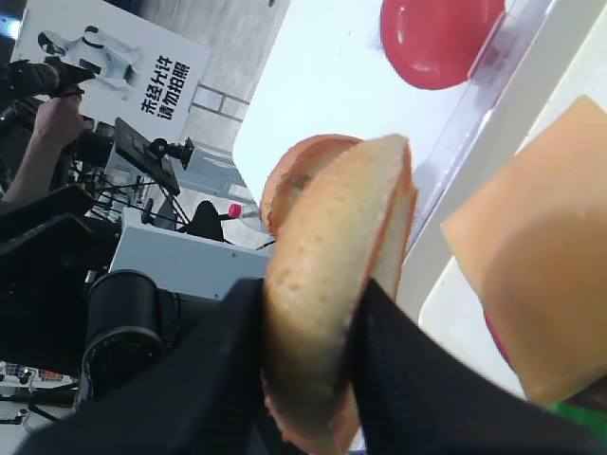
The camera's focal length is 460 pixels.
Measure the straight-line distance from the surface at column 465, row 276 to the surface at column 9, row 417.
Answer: The distance is about 3.578 m.
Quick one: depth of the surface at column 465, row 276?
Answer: 0.207 m.
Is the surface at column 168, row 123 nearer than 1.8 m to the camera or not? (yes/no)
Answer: no
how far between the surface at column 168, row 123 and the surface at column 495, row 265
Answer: About 2.836 m.
